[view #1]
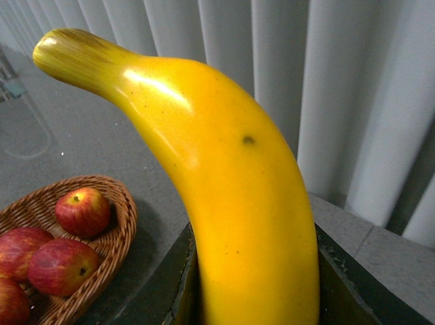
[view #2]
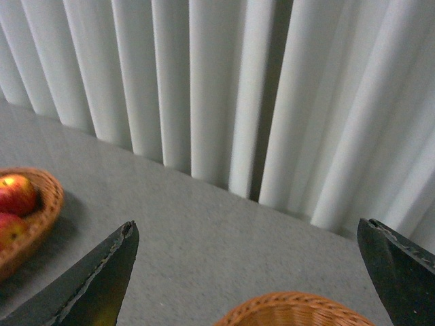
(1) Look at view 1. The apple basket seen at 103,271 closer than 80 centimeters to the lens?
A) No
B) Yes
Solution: B)
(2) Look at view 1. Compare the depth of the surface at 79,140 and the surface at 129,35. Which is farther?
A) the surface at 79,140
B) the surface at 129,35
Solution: A)
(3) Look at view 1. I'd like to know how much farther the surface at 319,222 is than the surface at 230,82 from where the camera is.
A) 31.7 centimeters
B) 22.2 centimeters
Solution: A)
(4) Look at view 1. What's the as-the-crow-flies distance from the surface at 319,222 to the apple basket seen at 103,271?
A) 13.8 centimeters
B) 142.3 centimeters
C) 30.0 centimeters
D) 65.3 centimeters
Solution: C)
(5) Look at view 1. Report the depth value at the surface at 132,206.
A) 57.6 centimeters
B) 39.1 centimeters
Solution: B)
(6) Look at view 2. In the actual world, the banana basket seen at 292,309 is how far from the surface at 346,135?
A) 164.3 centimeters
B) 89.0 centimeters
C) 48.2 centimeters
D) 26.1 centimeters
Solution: D)
